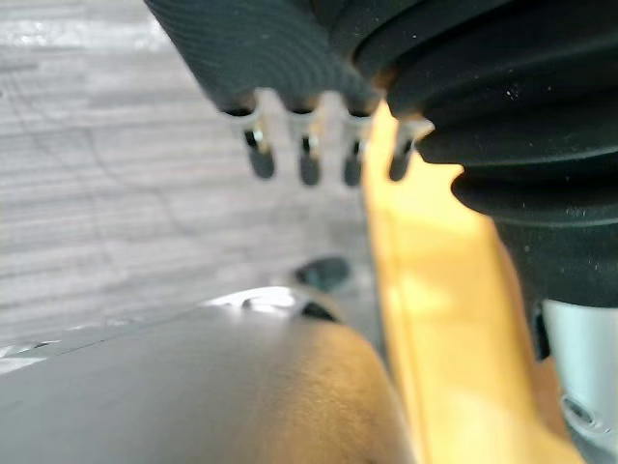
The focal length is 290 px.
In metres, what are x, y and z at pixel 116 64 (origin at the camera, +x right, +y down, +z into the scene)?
(-0.376, -0.332, 0.539)

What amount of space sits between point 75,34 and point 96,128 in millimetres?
190

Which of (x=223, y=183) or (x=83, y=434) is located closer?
(x=83, y=434)

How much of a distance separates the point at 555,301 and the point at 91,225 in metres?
0.627

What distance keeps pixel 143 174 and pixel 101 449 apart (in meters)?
0.543

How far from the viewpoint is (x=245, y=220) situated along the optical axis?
54.4 cm

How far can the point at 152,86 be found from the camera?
0.545 meters

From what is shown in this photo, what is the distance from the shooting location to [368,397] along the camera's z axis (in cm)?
8.7

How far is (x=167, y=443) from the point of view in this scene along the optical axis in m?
0.082

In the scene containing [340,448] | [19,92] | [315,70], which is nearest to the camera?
[340,448]

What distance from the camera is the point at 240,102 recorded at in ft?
0.355

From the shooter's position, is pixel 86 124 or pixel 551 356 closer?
pixel 551 356

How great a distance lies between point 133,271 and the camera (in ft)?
1.663

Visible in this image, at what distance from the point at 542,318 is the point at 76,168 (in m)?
0.667

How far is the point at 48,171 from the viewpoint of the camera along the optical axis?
1.647 ft

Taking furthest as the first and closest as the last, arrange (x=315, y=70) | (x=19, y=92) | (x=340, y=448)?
1. (x=19, y=92)
2. (x=315, y=70)
3. (x=340, y=448)

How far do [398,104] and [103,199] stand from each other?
23.43 inches

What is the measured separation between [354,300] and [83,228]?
1.636ft

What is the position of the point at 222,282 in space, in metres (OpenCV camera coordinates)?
(-0.173, 0.073, 0.526)

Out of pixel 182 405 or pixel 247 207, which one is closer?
pixel 182 405

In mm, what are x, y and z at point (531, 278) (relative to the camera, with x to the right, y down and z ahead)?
(50, 9, 69)

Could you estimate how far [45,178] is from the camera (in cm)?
50.0

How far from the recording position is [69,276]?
0.489 m
